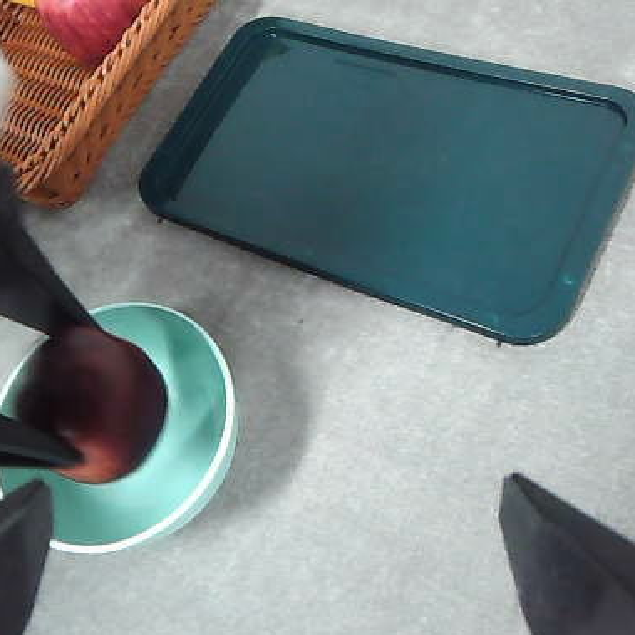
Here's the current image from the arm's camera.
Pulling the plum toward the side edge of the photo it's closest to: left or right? left
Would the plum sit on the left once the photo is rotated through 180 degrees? no
